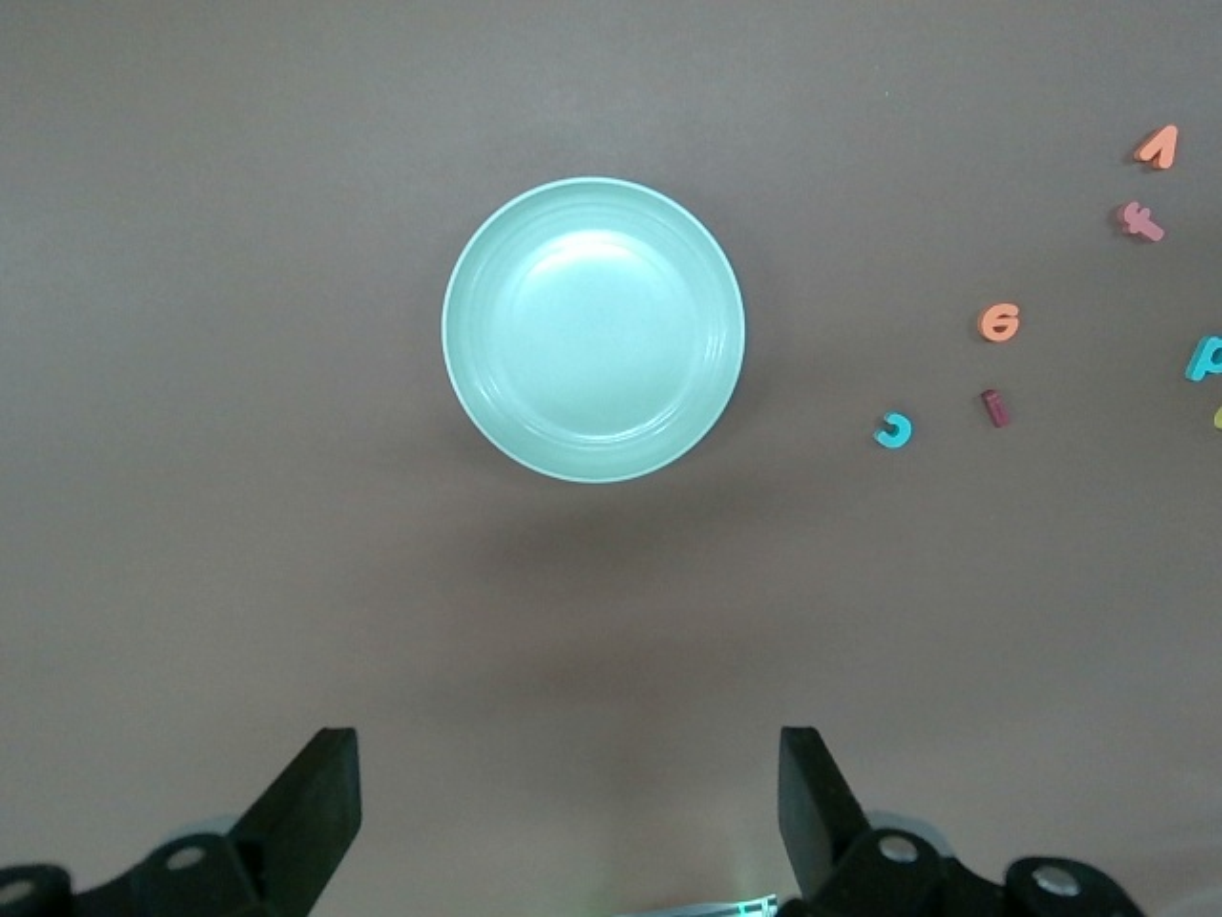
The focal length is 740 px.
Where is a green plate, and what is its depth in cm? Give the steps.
Location: (592, 316)
Edges: (593, 178), (593, 482)
Size in pixels = 482 - 178 = 304 px
Real size: about 19.7 cm
Distance from the camera = focal length * real size / size in pixels = 740 * 19.7 / 304 = 48.0 cm
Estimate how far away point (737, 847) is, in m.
0.629
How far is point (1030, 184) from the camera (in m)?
0.482
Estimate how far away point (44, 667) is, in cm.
57.4
